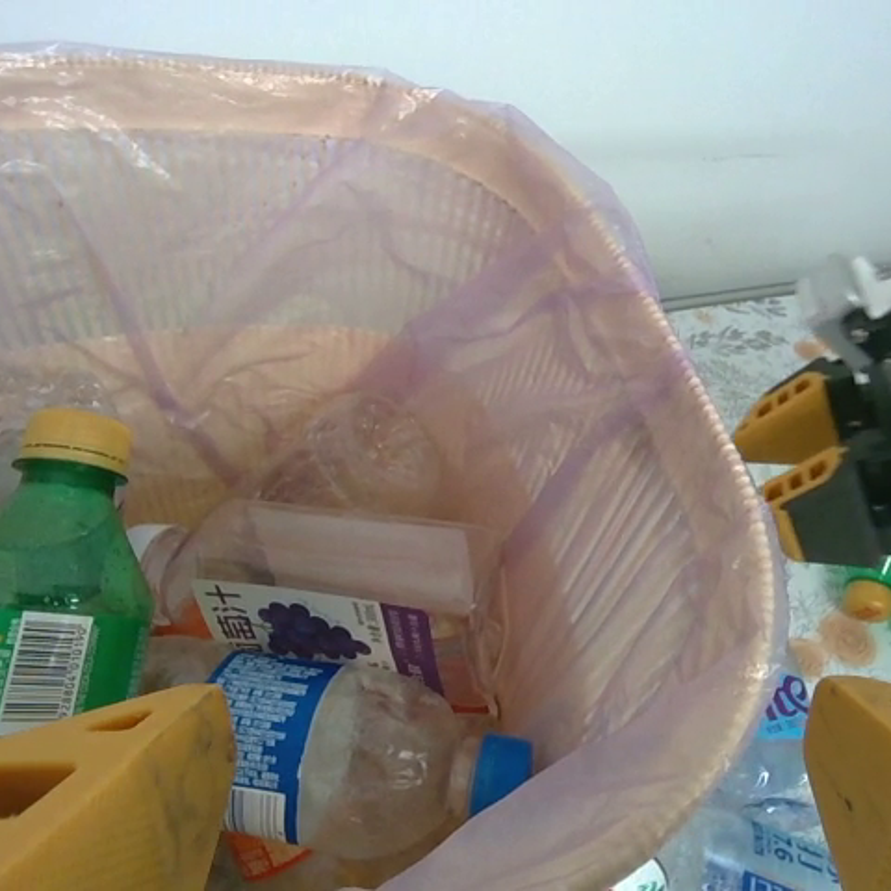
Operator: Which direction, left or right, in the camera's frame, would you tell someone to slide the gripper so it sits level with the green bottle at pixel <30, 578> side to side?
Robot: left
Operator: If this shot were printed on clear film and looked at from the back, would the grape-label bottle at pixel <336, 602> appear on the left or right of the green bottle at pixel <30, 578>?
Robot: left
